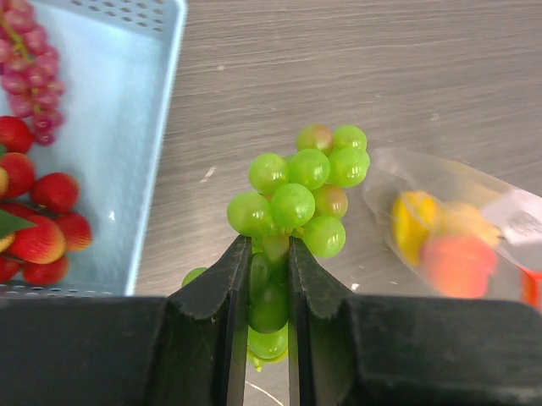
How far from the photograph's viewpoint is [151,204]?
14.08 inches

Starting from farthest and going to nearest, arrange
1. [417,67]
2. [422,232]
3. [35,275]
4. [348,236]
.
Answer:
[417,67] > [348,236] > [422,232] > [35,275]

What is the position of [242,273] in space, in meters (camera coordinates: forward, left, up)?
(0.099, 0.009, -0.021)

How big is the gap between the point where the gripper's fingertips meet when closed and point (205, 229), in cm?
24.0

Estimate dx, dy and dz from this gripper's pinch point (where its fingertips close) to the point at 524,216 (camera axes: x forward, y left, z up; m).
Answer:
(0.121, -0.211, 0.007)

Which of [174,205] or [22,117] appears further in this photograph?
[174,205]

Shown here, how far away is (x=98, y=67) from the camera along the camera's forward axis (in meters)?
0.336

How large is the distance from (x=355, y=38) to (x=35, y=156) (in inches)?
15.97

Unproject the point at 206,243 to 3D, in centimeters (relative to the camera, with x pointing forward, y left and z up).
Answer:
(37.9, 7.4, -4.4)

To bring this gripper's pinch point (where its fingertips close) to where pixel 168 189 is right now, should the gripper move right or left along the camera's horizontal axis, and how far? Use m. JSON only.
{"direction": "left", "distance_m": 0.111}

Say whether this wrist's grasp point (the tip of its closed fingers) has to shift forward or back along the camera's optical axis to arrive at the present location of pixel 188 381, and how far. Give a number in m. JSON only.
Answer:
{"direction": "back", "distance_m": 0.103}

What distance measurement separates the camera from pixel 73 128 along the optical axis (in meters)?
0.329

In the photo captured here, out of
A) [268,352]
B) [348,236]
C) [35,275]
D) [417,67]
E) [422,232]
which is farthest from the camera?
[417,67]

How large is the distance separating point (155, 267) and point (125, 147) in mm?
132

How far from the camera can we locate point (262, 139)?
401mm

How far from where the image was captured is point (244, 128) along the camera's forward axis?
1.289ft

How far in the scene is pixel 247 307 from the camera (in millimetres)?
112

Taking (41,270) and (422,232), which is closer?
(41,270)

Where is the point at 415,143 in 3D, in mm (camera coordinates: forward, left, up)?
(481, -209, 89)

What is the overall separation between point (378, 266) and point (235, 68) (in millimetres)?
321

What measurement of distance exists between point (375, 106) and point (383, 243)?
0.189 meters

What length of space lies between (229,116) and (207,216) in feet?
0.390

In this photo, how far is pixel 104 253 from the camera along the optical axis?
1.115ft

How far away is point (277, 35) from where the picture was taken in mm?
406

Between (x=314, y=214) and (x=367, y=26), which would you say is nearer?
(x=314, y=214)

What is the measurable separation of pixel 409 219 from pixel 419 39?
10.90 inches

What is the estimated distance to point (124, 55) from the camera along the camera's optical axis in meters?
0.345
